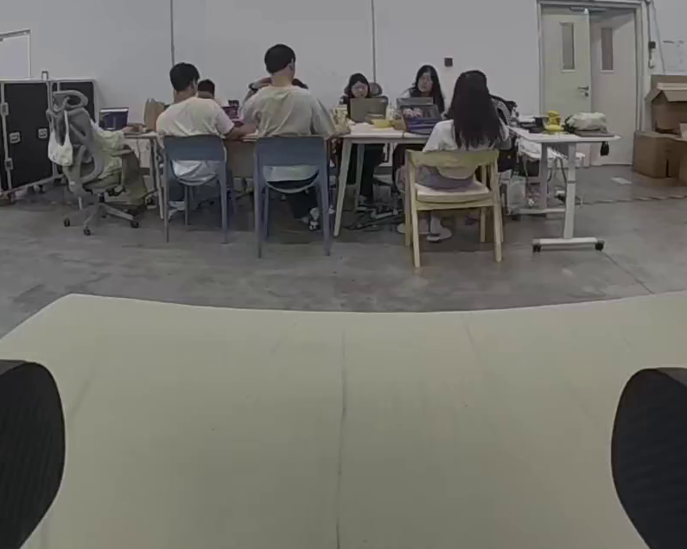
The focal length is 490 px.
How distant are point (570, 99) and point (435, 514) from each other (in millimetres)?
6171

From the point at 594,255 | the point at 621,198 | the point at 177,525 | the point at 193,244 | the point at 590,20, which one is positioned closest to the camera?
the point at 177,525

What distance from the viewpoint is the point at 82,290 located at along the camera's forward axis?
2669 millimetres

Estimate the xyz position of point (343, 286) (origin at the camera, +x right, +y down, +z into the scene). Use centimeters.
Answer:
(0.0, 6.8, 280.0)

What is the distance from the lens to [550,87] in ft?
18.248

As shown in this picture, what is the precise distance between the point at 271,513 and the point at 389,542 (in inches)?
6.96

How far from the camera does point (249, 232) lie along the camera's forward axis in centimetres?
380.8

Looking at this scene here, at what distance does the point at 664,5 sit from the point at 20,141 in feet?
26.595

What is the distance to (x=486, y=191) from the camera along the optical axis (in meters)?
2.961

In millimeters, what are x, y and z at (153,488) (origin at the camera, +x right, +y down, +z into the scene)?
(-297, 364, 735)

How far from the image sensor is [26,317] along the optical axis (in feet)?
7.553

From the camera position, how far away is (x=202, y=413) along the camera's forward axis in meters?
0.935

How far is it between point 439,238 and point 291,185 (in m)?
1.130

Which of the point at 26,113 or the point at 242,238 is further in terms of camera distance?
the point at 26,113

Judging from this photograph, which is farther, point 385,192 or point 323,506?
point 385,192

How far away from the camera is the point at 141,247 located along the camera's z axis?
11.275 feet

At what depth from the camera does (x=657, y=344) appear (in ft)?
3.407

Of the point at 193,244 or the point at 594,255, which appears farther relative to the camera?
the point at 193,244

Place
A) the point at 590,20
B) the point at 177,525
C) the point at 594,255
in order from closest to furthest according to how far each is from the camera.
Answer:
1. the point at 177,525
2. the point at 594,255
3. the point at 590,20

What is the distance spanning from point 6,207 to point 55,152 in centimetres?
169.6

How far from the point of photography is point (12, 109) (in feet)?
13.827

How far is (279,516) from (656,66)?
684.7 cm

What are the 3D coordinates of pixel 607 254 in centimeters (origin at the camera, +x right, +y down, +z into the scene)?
(173.5, -5.0, 299.5)
